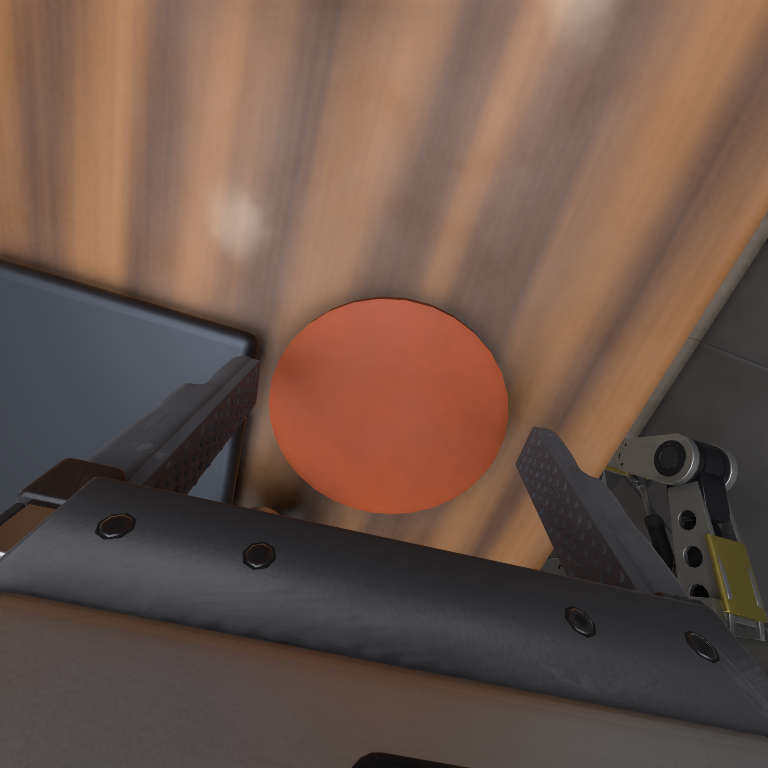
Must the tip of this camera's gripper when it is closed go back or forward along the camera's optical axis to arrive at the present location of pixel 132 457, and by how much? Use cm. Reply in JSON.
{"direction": "back", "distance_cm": 7.0}

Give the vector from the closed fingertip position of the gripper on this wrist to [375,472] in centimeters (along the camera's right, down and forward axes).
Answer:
(-0.8, 3.1, 2.9)

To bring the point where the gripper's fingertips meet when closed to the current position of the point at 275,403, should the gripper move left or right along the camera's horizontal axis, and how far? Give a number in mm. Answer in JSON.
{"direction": "left", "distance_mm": 54}

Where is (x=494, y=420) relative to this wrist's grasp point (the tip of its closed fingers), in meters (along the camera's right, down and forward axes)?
(0.045, 0.004, 0.015)

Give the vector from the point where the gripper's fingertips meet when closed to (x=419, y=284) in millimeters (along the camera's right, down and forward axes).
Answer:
(11, -54, 4)

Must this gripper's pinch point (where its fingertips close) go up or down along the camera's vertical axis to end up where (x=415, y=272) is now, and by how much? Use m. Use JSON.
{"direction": "up", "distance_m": 0.058}

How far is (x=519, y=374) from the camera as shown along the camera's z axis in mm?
168

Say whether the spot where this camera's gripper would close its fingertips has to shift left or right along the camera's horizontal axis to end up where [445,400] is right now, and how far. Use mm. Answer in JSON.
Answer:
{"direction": "right", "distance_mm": 23}

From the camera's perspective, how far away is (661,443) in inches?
29.54

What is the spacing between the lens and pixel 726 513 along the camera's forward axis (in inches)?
25.54

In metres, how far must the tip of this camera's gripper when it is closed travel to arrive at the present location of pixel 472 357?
0.041

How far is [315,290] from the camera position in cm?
16.0

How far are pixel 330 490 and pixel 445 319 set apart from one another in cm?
10.1

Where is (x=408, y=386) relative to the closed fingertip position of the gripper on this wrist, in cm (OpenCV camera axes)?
(0.6, -1.1, 1.1)

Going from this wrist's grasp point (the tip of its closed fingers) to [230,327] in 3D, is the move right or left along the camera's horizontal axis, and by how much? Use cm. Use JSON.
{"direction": "left", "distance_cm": 7.1}

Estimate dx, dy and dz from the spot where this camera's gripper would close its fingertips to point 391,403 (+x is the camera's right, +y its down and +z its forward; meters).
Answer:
(-0.001, -0.004, 0.015)

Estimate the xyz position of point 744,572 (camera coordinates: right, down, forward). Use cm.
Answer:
(57.3, 30.0, 59.4)

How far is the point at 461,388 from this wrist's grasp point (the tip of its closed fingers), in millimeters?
33

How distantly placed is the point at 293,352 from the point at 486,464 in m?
0.103

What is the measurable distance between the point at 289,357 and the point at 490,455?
10.2cm
